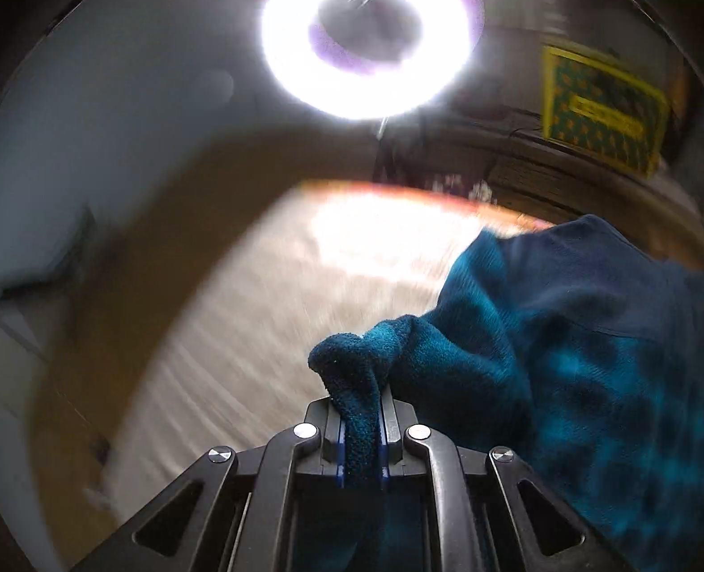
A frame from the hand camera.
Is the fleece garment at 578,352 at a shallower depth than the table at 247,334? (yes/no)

yes

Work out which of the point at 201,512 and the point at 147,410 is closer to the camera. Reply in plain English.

The point at 201,512 is closest.

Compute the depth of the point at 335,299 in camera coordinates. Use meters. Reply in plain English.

Roughly 0.297 m from the viewpoint.

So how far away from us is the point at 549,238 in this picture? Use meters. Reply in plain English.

Its depth is about 0.246 m.

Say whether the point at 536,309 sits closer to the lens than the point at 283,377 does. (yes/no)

yes

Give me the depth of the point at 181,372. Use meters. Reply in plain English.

Somewhere near 0.300 m.

